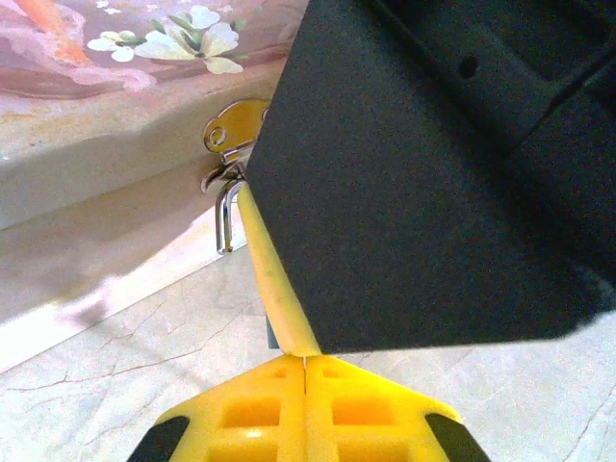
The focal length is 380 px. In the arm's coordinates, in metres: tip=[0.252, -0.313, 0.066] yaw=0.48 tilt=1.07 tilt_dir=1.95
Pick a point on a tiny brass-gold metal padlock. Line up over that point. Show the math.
Tiny brass-gold metal padlock: pixel (224, 206)
Where the gripper would land: (305, 375)
Gap right in the picture ≈ -0.025 m
Gap up in the picture ≈ 0.048 m
Picture right, in the arm's axes = (cos(yaw), sin(yaw)) = (cos(0.48), sin(0.48)) = (0.887, 0.462)
Picture up, in the arm's axes = (-sin(yaw), cos(yaw)) = (-0.462, 0.887)
Move = gap right × picture right + gap up × picture up = -0.025 × (0.887, 0.462) + 0.048 × (-0.462, 0.887) = (-0.044, 0.031) m
Target = tip + move = (0.252, -0.313) + (-0.044, 0.031) = (0.208, -0.282) m
Length of the move = √((-0.044)² + 0.031²) = 0.054 m
Already lined up (within 0.02 m)? 0.054 ≥ 0.02, so no
